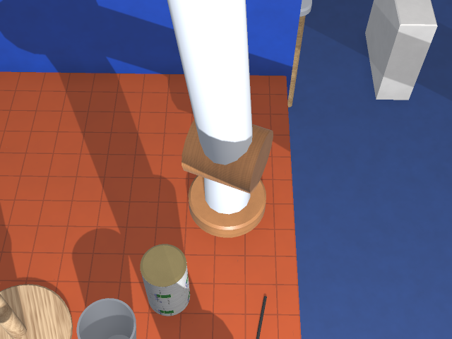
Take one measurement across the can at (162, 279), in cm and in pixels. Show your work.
Physical size ≈ 6.1 cm
Endpoints: (144, 283), (187, 276)
Size in the image = √((187 − 144)² + (283 − 276)²) = 44 px
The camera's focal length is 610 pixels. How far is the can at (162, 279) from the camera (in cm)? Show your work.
Distance = focal length × physical size ÷ size in the image = 610 × 6.1 ÷ 44 = 84.6 cm
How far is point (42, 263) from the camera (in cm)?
99.1
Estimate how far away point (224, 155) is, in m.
0.848
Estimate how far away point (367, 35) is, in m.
2.394
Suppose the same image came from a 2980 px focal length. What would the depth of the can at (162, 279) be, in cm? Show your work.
Distance = focal length × physical size ÷ size in the image = 2980 × 6.1 ÷ 44 = 413.1 cm
